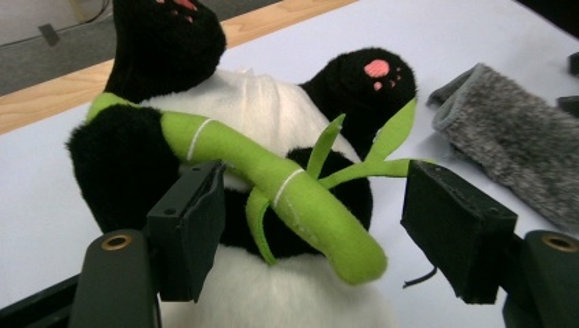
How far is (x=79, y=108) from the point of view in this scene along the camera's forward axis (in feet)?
0.81

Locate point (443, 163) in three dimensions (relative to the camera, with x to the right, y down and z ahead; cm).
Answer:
(13.3, -0.1, 25.5)

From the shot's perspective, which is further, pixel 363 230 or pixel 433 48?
pixel 433 48

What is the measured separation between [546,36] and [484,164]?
28.1 centimetres

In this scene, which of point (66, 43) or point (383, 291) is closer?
point (383, 291)

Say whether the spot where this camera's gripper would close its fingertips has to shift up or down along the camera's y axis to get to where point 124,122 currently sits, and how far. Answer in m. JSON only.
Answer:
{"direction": "up", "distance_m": 0.023}

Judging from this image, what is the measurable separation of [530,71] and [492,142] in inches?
7.52

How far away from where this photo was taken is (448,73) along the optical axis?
0.32 meters

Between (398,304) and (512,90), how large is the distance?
176mm

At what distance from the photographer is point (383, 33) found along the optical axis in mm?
344

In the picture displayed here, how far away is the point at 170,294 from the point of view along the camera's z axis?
0.230ft

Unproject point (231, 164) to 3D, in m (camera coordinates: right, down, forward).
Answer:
(-0.022, 0.000, 0.110)

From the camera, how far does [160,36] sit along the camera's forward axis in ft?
0.39

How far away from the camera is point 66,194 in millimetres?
207

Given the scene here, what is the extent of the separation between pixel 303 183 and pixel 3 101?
302mm

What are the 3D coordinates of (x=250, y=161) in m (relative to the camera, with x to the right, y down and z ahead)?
(-0.013, -0.001, 0.102)

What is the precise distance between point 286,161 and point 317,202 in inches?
0.76

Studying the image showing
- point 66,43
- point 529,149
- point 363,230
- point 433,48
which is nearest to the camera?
point 363,230

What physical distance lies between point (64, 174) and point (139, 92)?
13.5cm

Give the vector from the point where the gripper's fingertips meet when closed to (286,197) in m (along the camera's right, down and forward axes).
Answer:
(-0.011, 0.003, -0.017)

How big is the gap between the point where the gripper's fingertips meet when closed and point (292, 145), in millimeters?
21

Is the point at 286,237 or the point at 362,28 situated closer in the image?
the point at 286,237

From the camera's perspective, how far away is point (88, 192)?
0.11 m

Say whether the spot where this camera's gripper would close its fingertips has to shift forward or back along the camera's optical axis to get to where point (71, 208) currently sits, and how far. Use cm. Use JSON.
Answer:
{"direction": "forward", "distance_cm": 8.9}

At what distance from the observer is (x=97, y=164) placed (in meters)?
0.11

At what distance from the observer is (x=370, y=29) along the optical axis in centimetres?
34.6

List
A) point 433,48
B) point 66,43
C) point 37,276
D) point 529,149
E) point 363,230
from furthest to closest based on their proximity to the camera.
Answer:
point 66,43, point 433,48, point 529,149, point 37,276, point 363,230
